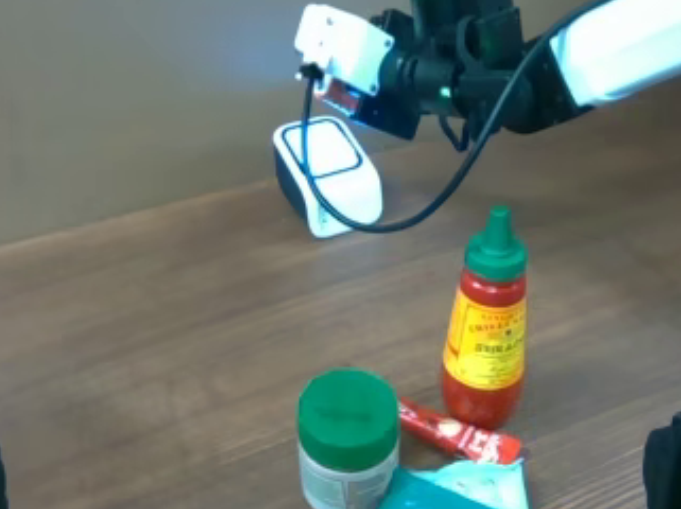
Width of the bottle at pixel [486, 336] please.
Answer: 0.049 m
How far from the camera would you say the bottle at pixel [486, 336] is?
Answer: 0.471 m
